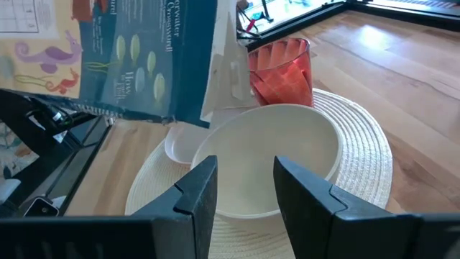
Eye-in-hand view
Relative to the gripper's fingertips, the pink-red cup is positioned 0.051 m right, 0.025 m up and 0.183 m forward.
From the hand's current position, the woven round placemat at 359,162 is to the right.
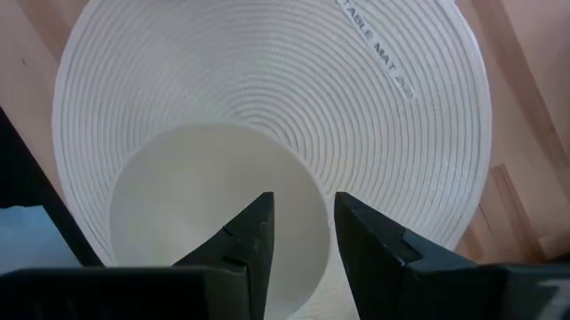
From the hand's current position, the white bowl at 197,204 is to the left.
